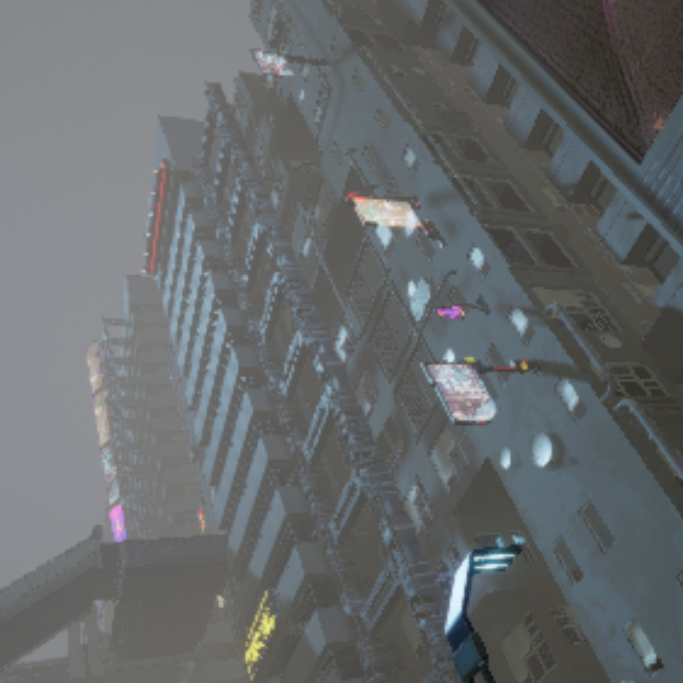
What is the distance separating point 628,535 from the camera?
18.3 metres

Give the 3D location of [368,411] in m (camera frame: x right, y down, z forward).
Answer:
(1.05, 3.03, 31.65)

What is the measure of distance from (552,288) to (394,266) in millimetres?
7723

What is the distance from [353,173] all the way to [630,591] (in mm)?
21288

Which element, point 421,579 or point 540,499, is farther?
point 421,579

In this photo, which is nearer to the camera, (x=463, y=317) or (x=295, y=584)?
(x=463, y=317)

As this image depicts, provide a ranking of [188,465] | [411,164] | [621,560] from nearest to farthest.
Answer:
[621,560] < [411,164] < [188,465]

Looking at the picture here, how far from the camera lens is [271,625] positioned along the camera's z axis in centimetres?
3181

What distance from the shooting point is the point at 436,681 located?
72.3 ft

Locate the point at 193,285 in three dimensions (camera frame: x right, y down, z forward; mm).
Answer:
(-8708, -2942, 46175)

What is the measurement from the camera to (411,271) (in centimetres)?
2853

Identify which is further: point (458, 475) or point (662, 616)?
point (458, 475)

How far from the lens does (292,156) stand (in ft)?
139

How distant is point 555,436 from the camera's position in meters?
20.9

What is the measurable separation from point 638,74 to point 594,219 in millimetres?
11732

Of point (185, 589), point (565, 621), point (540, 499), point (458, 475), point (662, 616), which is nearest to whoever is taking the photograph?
point (662, 616)

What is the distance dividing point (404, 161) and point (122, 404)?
164ft

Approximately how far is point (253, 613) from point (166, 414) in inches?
1437

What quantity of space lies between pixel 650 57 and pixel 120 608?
128 ft

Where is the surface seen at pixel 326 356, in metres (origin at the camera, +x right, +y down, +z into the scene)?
(-0.62, 0.76, 30.81)

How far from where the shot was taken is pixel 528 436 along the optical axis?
21.9 m

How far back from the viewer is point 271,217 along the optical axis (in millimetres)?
37837

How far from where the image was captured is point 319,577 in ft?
96.8
